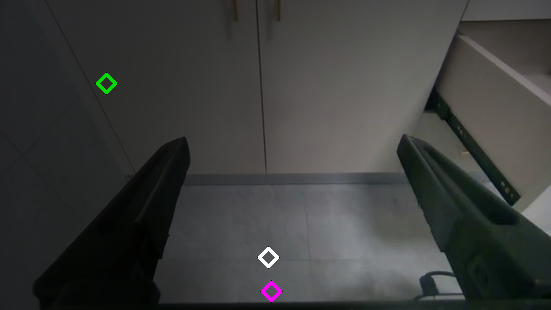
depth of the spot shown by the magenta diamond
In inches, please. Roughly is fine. 30 inches
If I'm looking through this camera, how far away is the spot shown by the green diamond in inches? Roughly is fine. 27 inches
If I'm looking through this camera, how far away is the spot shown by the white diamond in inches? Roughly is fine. 33 inches
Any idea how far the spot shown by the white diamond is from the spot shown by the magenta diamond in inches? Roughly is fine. 4 inches
